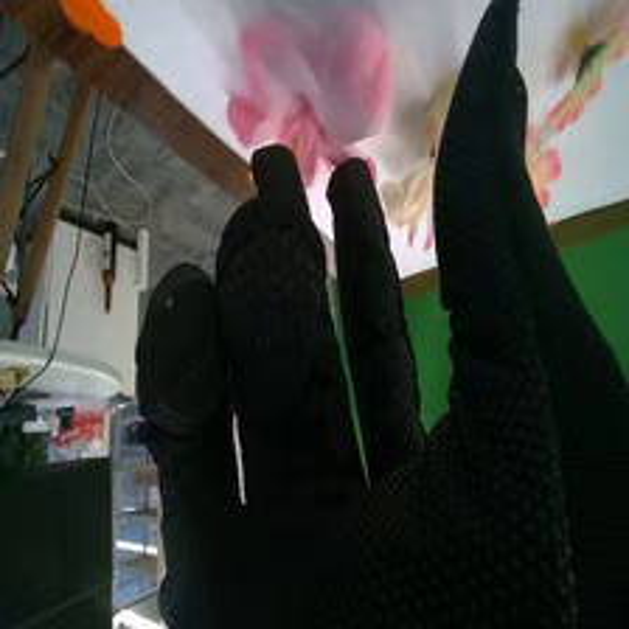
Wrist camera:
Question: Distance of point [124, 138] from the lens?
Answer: 1430 mm

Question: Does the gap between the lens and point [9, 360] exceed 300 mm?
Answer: yes

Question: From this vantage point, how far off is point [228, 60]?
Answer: 143 mm

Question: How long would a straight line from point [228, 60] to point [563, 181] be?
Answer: 241 mm

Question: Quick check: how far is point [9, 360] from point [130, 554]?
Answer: 4039 mm

